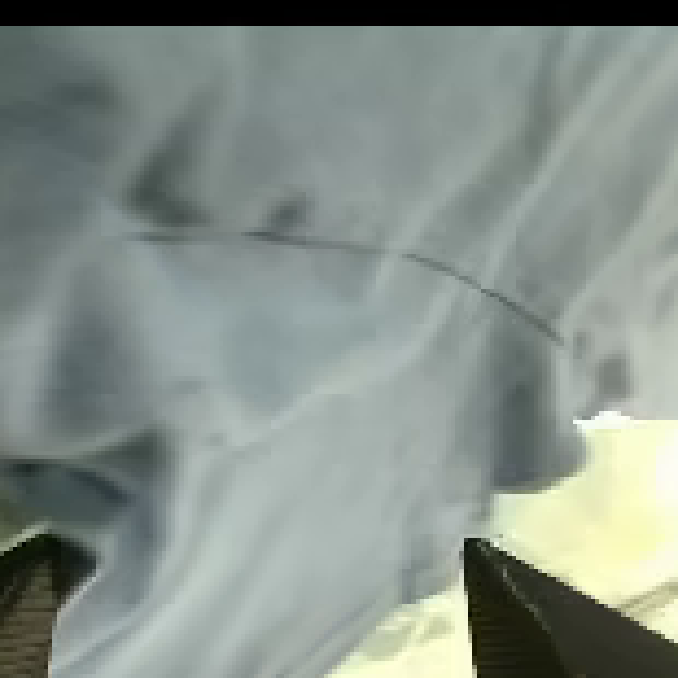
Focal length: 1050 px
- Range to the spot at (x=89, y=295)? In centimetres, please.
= 15.5
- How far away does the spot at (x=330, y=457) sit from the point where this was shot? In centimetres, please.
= 24.4
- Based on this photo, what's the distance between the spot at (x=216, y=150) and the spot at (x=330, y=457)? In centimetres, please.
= 10.3
